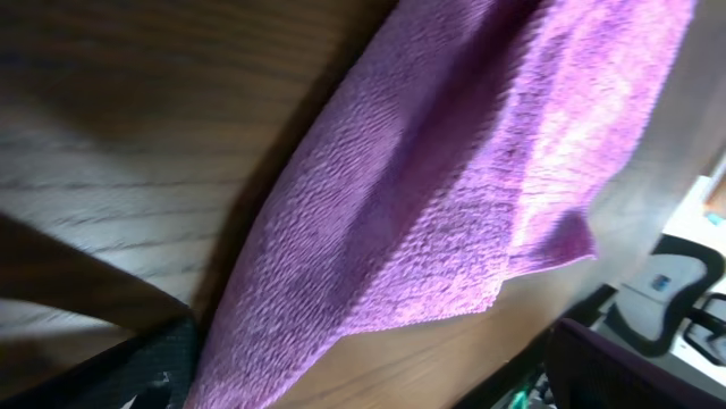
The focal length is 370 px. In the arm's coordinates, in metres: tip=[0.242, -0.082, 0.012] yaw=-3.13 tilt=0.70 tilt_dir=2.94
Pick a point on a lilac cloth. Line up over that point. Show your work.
Lilac cloth: pixel (472, 136)
Spot straight below the gripper: (338, 310)
Error right in the image ~ 0.049 m
Error up in the image ~ 0.038 m
Image right, in the arm's axes = (cos(yaw), sin(yaw)) = (cos(-3.13), sin(-3.13)) = (-1.000, -0.012)
Image up, in the arm's axes = (-sin(yaw), cos(yaw)) = (0.012, -1.000)
Move = error right * image right + error up * image up = 0.049 * (-1.000, -0.012) + 0.038 * (0.012, -1.000) = (-0.049, -0.039) m
New position = tip + move = (0.242, -0.082) + (-0.049, -0.039) = (0.193, -0.121) m
Distance to move = sqrt((-0.049)**2 + (-0.039)**2) = 0.063 m
Already lined up (within 0.02 m)? 0.063 >= 0.02, so no
